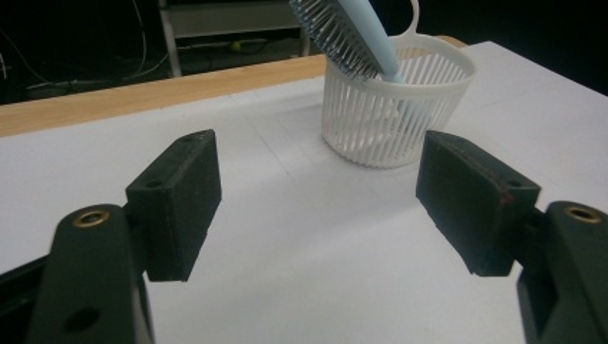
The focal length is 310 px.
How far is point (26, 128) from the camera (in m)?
0.328
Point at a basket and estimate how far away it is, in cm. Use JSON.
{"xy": [380, 113], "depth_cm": 25.9}
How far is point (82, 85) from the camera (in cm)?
146.6
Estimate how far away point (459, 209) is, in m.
0.091
